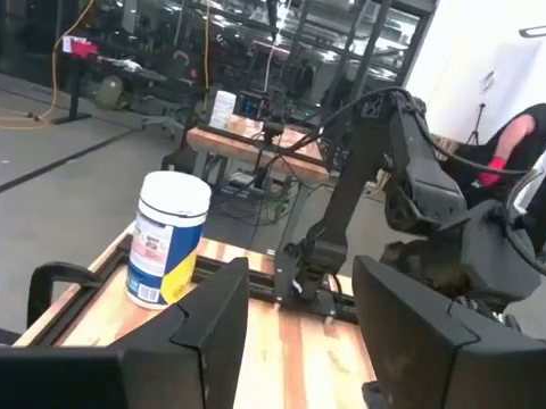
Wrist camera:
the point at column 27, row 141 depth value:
3.254 meters
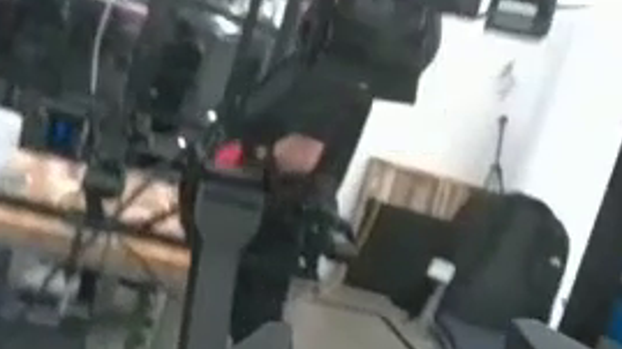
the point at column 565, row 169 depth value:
4.718 meters
